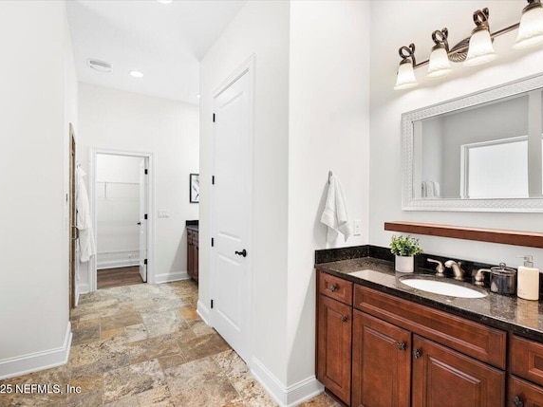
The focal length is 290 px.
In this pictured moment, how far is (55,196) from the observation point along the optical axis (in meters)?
2.46

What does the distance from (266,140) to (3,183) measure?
79.0 inches

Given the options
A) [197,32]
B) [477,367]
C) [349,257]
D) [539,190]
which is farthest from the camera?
[197,32]

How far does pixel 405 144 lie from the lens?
206cm

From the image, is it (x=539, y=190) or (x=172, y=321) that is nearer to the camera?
(x=539, y=190)

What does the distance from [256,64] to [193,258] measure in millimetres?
3286

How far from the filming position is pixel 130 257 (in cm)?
620

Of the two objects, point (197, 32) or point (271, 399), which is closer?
point (271, 399)

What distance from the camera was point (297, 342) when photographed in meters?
1.96

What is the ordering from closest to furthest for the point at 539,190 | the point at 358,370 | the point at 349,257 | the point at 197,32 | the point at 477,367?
the point at 477,367 < the point at 539,190 < the point at 358,370 < the point at 349,257 < the point at 197,32

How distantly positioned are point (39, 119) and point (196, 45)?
1.67 meters

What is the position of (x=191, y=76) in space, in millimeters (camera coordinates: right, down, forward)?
(-1086, -1733, 4018)

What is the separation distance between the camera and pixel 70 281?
3366mm

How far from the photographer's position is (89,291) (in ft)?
14.1

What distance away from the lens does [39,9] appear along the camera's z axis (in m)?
2.35

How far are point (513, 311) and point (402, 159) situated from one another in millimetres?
1185

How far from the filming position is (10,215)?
2.29m

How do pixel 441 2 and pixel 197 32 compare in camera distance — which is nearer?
pixel 441 2

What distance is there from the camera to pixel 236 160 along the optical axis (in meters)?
2.63

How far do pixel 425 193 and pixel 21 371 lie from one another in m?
3.28

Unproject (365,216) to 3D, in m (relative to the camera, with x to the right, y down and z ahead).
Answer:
(0.76, 0.11, 2.32)

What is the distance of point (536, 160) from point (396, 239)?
0.85 metres

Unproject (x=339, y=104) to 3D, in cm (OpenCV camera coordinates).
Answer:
(50, -73, 214)
